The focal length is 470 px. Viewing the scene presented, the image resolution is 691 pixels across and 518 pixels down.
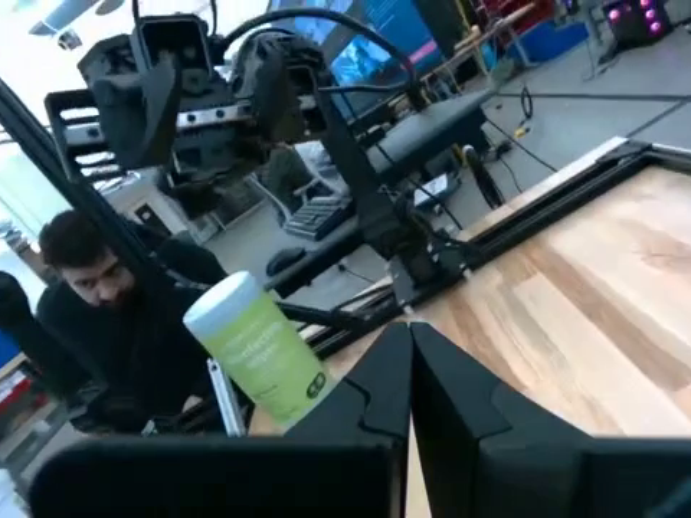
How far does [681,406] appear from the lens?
34.3 cm

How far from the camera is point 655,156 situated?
66.0 cm

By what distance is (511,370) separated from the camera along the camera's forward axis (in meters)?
0.491

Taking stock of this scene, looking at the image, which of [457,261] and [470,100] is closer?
[457,261]

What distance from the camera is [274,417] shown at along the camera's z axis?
648 millimetres

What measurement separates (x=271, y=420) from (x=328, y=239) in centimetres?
56.6

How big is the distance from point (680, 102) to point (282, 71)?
3.520m

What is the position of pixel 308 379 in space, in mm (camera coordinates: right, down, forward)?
(-49, 164, 639)

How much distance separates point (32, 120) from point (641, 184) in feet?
2.828

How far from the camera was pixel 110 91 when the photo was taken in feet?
0.925

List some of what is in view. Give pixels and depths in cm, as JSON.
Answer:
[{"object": "pale green cup", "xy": [256, 350], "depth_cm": 60.4}]

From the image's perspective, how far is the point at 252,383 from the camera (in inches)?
24.38

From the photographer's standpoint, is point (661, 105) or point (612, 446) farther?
point (661, 105)

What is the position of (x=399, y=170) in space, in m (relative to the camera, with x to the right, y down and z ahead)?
(0.131, -0.213, 1.127)

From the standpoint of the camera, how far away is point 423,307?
0.727 m

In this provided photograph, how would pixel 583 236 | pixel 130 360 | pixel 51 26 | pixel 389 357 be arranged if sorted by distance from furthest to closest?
pixel 51 26 → pixel 130 360 → pixel 583 236 → pixel 389 357

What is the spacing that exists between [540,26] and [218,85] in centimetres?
610.2

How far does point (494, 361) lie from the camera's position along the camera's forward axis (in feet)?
1.701
